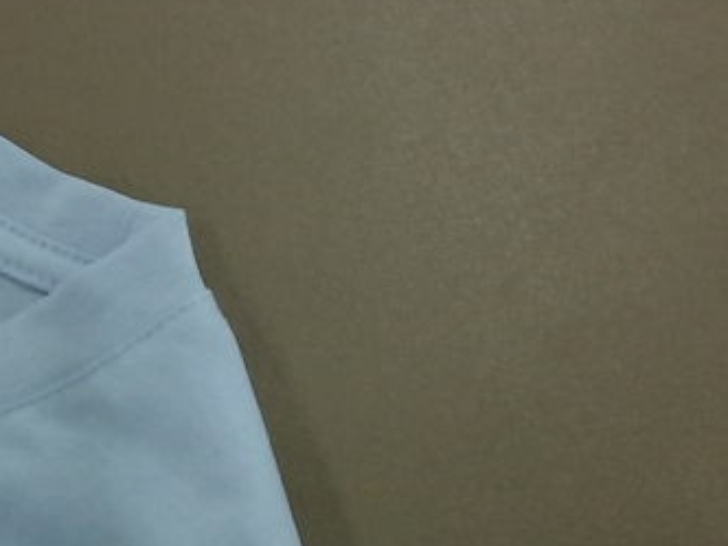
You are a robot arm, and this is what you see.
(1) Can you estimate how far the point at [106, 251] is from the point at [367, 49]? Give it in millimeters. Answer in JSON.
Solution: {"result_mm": 69}
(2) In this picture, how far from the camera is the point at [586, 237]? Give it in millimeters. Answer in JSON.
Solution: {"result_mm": 197}
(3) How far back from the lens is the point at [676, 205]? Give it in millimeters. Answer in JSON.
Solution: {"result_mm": 200}
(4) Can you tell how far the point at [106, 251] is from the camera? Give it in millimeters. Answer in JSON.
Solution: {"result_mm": 195}
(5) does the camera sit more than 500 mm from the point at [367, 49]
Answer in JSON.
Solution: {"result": false}
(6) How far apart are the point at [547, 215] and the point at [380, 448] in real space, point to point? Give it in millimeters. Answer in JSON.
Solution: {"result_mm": 56}
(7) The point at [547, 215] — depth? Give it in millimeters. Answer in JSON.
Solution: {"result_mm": 198}
